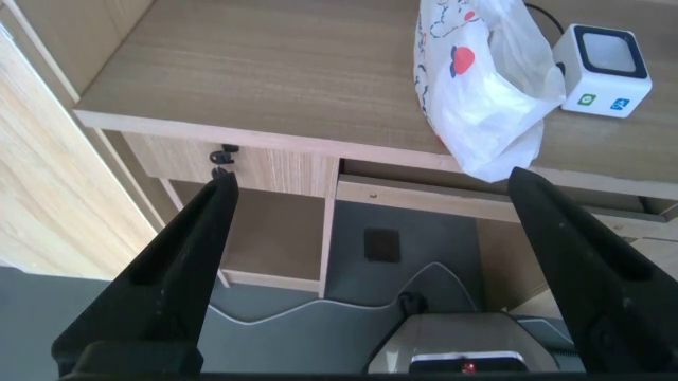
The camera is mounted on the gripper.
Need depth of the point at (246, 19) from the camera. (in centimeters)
Approximately 53 centimeters.

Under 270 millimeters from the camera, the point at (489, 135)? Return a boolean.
False

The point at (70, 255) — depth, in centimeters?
Approximately 78 centimeters.

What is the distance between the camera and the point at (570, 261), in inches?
Approximately 4 inches.

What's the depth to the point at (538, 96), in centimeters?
Approximately 41 centimeters.

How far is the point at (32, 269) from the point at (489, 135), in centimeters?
Approximately 110 centimeters.

